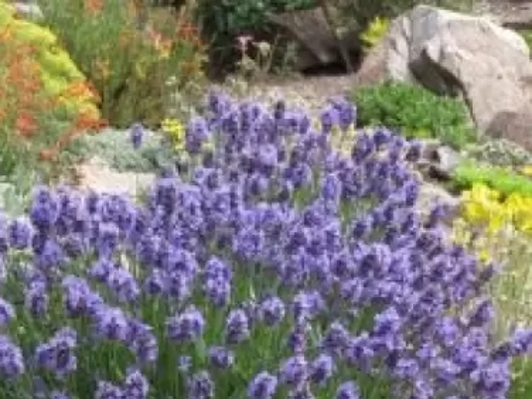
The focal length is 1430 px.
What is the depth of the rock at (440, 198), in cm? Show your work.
Edges: (418, 199), (458, 199)
True size ~ 21.7 cm
Size in the image = 458 - 418 = 40 px
Depth = focal length * true size / size in the image = 1430 * 21.7 / 40 = 775.8 cm
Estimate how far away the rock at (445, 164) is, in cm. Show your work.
Edges: (445, 145), (445, 180)
True size ~ 20.6 cm
Size in the image = 180 - 145 = 35 px
Depth = focal length * true size / size in the image = 1430 * 20.6 / 35 = 841.7 cm
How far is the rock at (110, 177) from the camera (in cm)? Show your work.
Edges: (75, 169), (153, 183)
True size ~ 39.0 cm
Size in the image = sqrt((153 - 75)**2 + (183 - 169)**2) = 79 px
Depth = focal length * true size / size in the image = 1430 * 39.0 / 79 = 705.9 cm
